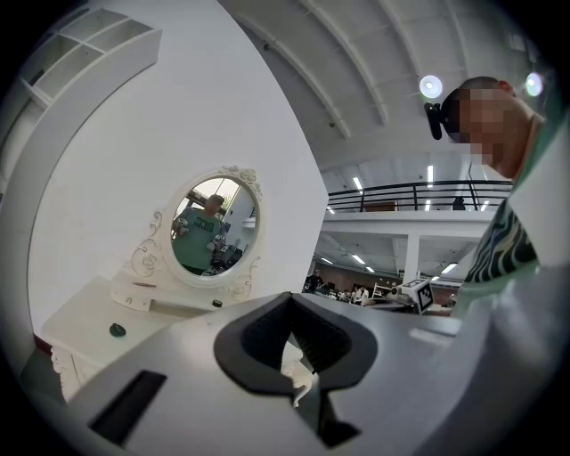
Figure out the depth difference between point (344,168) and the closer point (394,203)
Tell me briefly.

The gap is 2.24 m.

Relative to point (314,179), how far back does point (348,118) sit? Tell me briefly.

I'd say 2.27 m.

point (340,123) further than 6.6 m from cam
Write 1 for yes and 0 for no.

0

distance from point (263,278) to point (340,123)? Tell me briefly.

roughly 5.27 m

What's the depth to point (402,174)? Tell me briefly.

About 4.12 m from the camera.

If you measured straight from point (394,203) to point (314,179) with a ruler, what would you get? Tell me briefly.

Estimated: 2.94 m.

